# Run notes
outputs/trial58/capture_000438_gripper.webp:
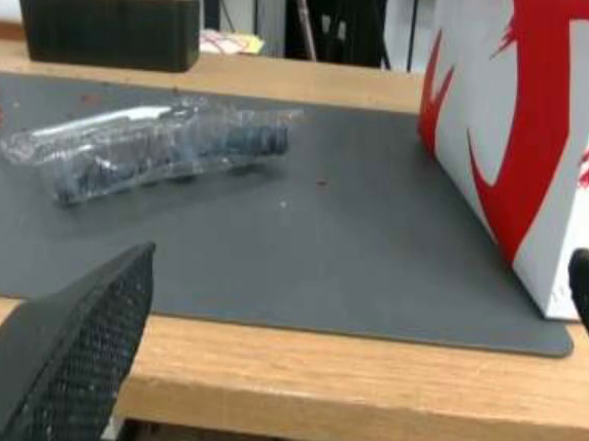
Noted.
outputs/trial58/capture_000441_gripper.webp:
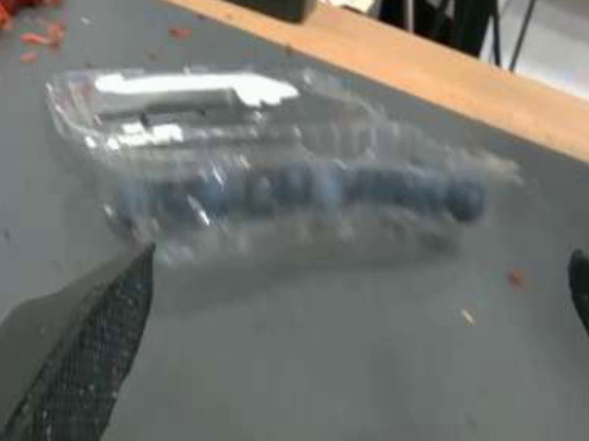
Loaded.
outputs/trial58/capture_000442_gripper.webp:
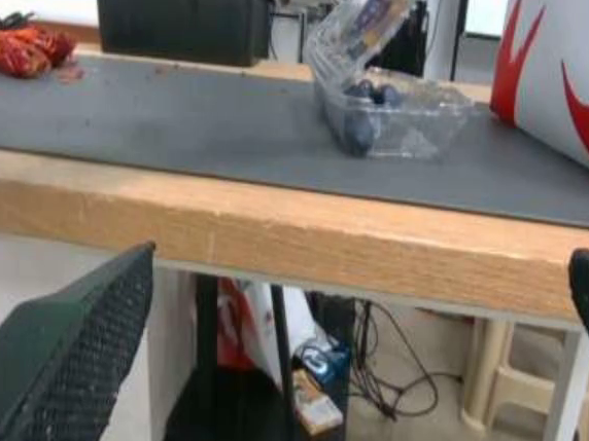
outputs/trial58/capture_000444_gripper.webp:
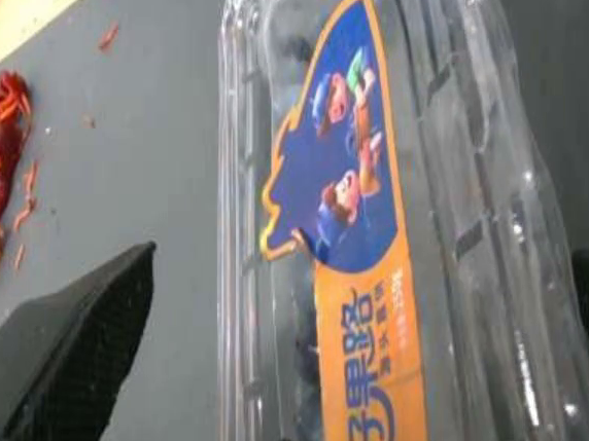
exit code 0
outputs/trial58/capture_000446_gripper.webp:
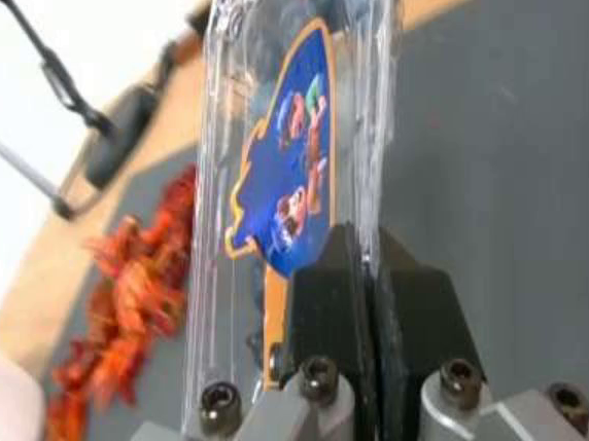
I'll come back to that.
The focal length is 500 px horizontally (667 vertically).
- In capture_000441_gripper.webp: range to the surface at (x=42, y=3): 423 millimeters.
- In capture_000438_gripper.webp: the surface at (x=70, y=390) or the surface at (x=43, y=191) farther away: The surface at (x=43, y=191).
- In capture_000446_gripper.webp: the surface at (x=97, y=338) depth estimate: 498 millimeters.
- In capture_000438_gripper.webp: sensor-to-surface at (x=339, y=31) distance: 2088 millimeters.
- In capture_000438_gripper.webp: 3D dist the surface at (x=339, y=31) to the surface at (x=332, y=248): 1840 millimeters.
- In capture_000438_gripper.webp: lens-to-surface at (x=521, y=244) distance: 321 millimeters.
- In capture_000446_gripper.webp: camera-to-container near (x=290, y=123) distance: 177 millimeters.
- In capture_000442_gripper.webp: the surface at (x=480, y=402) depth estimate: 1376 millimeters.
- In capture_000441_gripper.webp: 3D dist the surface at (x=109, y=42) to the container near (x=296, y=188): 221 millimeters.
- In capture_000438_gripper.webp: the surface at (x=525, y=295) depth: 320 millimeters.
